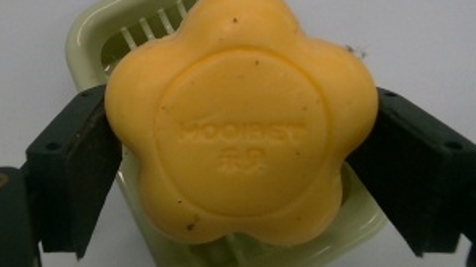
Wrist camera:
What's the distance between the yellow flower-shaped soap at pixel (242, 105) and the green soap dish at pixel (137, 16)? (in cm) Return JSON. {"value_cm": 9.1}
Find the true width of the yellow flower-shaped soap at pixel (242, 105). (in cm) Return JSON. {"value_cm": 5.4}
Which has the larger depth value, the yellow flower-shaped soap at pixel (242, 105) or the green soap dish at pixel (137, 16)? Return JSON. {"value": "green soap dish"}
